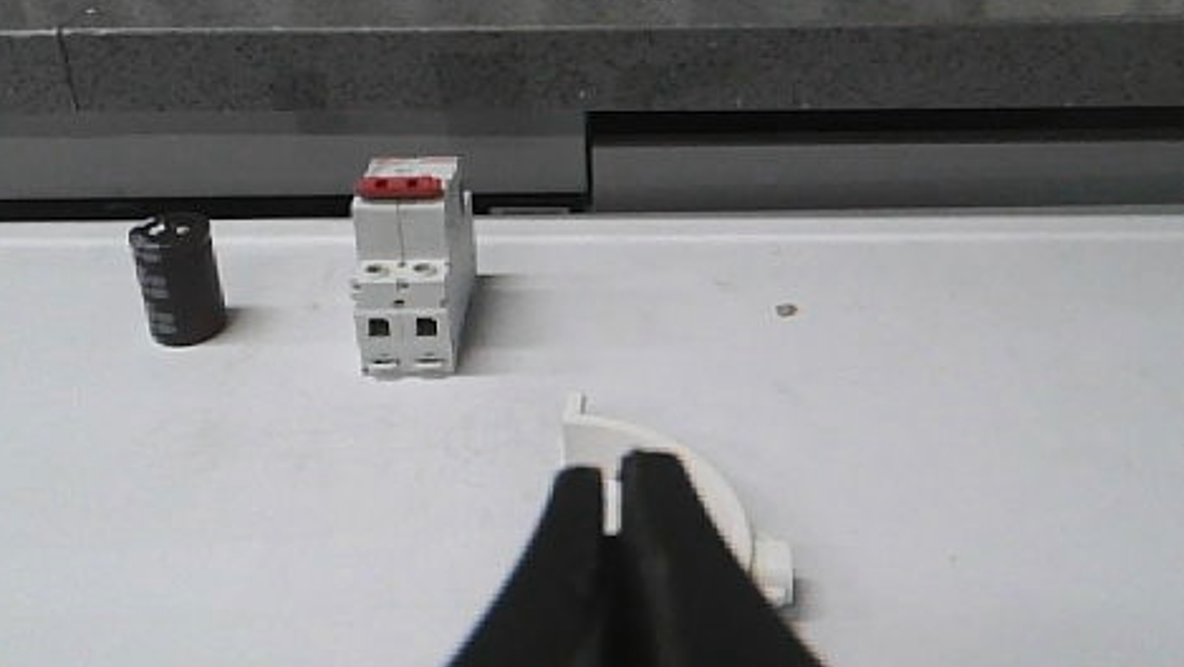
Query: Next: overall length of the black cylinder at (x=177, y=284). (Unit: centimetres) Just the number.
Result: 5.3
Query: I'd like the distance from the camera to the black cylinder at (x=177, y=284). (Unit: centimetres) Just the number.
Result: 48.5
